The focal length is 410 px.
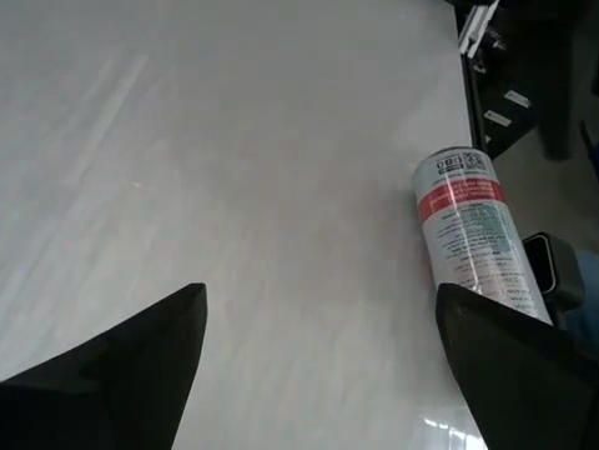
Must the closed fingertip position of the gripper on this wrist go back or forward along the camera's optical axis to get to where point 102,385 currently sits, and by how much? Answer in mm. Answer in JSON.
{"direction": "back", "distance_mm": 54}

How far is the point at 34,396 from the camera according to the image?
0.04 m

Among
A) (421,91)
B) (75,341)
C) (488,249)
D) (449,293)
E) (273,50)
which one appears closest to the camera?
(449,293)

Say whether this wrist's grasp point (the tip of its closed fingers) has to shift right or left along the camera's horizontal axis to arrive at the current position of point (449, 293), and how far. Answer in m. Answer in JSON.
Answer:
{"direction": "right", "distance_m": 0.032}

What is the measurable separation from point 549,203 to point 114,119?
2.11 meters

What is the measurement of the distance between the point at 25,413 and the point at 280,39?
374 mm

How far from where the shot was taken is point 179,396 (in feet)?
0.28

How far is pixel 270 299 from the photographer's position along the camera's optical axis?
0.769 ft

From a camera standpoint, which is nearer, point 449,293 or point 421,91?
point 449,293

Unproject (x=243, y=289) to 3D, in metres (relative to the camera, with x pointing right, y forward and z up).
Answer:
(-0.032, 0.231, -0.037)

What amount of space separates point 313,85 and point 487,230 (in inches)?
7.40

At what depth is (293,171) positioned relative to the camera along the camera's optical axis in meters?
0.29

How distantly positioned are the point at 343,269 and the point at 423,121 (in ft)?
0.64

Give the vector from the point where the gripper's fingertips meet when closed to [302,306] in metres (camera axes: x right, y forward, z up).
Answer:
(-0.004, 0.131, -0.028)

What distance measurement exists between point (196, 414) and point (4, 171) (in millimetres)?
164

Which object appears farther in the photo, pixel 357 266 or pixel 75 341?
pixel 357 266

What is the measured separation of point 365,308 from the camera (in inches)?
10.11

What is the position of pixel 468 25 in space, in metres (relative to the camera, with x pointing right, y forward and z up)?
(0.205, 0.500, 0.242)

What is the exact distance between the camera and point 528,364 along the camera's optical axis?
2.87 inches

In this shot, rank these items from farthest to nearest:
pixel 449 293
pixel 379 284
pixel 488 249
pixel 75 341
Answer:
pixel 379 284 → pixel 488 249 → pixel 75 341 → pixel 449 293

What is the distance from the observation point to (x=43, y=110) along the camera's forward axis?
238mm

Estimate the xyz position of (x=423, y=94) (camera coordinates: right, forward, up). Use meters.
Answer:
(0.124, 0.409, 0.130)

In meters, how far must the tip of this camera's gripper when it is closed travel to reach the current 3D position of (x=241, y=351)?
0.12

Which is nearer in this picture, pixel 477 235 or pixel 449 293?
pixel 449 293

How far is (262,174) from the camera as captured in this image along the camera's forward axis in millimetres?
279

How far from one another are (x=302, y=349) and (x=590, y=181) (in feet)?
8.27

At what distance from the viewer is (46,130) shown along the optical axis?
0.763 ft
